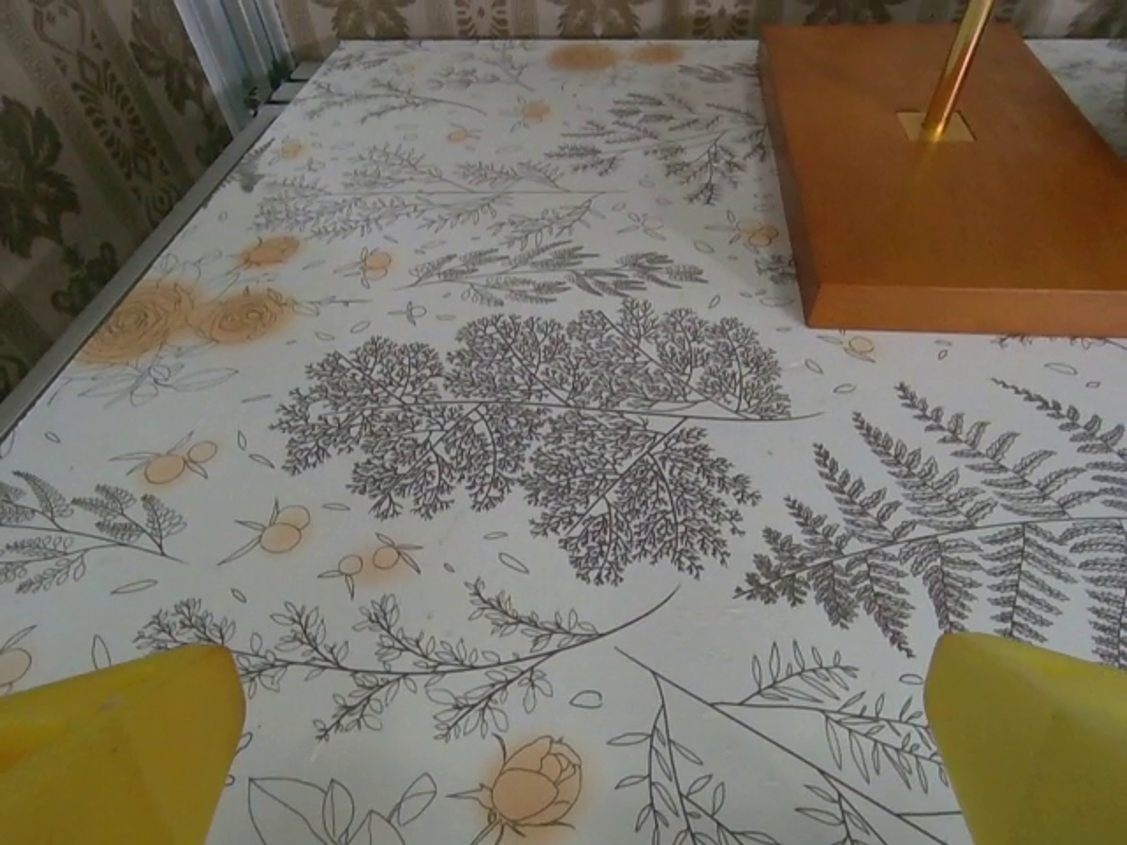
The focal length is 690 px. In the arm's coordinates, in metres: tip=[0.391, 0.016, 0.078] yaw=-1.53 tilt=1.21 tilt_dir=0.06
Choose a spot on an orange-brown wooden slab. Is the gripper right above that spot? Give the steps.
Orange-brown wooden slab: at (992, 233)
Spot straight below the gripper: (594, 801)
Offset right in the image: about 0.137 m
Offset up in the image: about 0.161 m
Image right, in the arm's axes = (cos(yaw), sin(yaw)) = (cos(-1.53), sin(-1.53)) = (0.041, -0.999)
Image up, in the arm's axes = (-sin(yaw), cos(yaw)) = (0.999, 0.041)
Move = offset right * image right + offset up * image up = 0.137 * (0.041, -0.999) + 0.161 * (0.999, 0.041) = (0.166, -0.130) m
New position = tip + move = (0.391, 0.016) + (0.166, -0.130) = (0.557, -0.114) m
Distance to move = sqrt(0.166^2 + (-0.130)^2) = 0.211 m
Lined up (within 0.02 m)? 0.211 >= 0.02, so no
